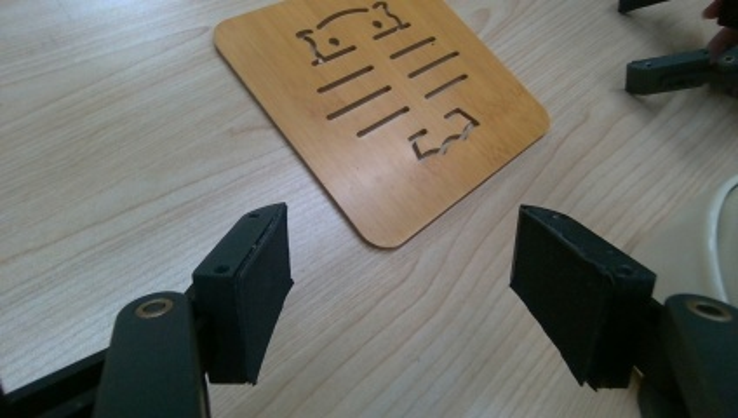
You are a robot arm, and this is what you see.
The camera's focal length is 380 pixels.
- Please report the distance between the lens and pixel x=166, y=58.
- Roughly 17.5 centimetres.
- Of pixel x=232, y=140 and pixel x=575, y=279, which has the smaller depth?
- Pixel x=575, y=279.
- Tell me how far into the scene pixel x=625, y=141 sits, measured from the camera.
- Roughly 23.4 centimetres.
